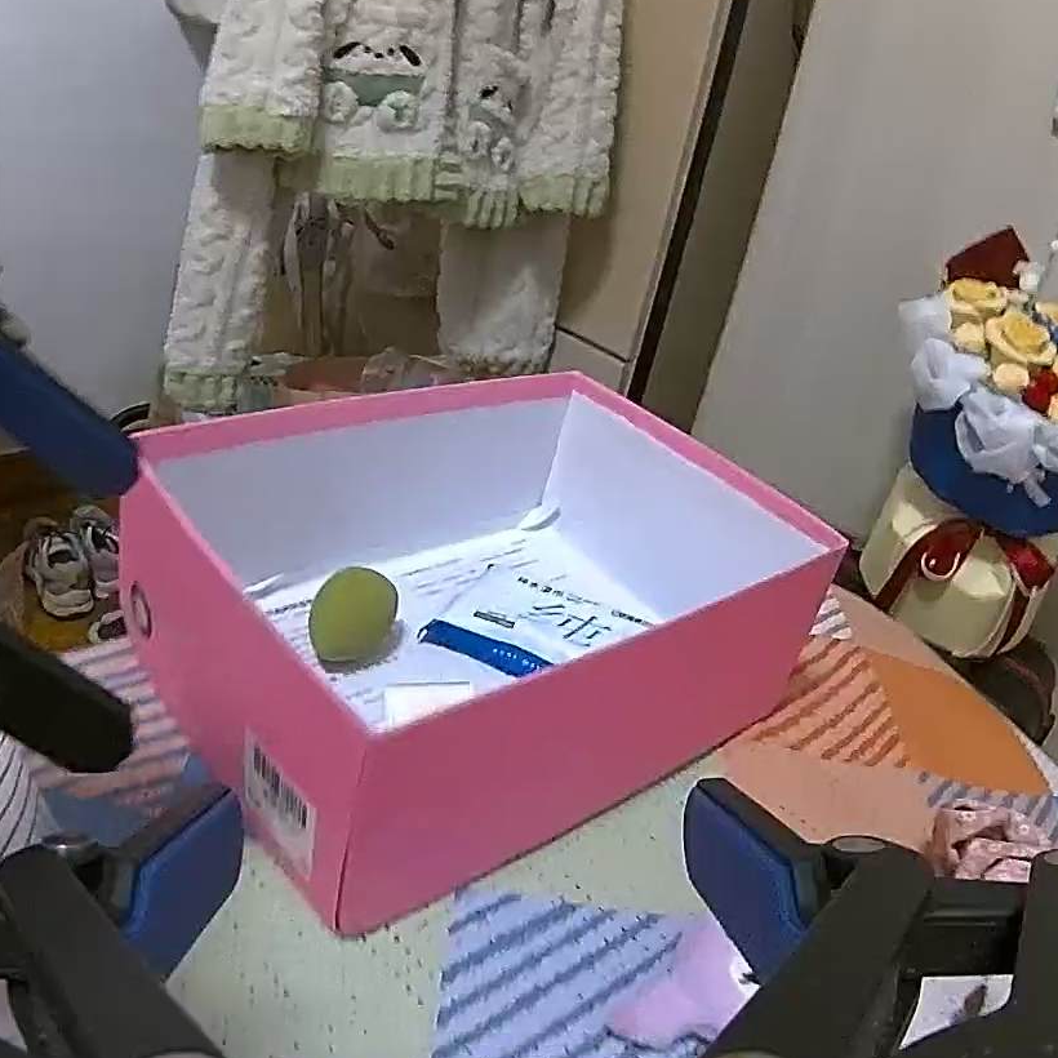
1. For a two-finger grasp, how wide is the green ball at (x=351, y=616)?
1.7 inches
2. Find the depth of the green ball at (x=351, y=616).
17.9 inches
